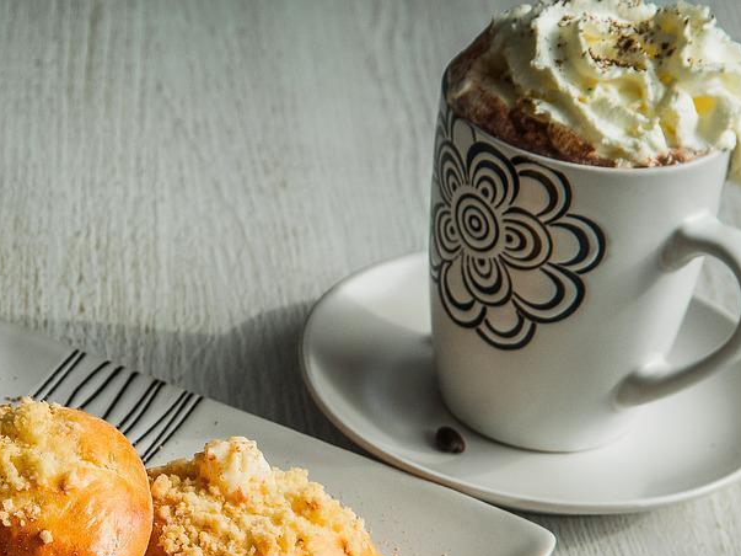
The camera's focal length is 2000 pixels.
Q: What's the overall length of the mug rim at <597, 169>? No need to be exact.
A: 9 cm
Q: how far away is the mug rim at <597, 169> from the camera in this shot
No need to be exact.
A: 63 cm
